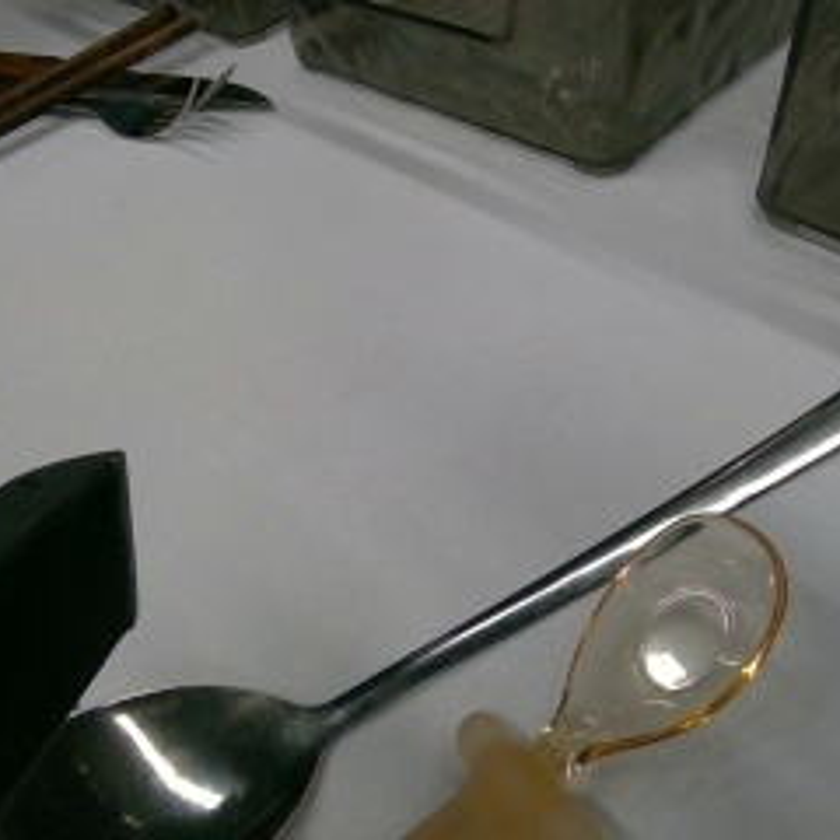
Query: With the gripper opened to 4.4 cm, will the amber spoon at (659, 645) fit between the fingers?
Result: Yes
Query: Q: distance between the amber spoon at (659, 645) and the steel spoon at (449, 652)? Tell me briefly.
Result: About 3.6 cm, straight-line.
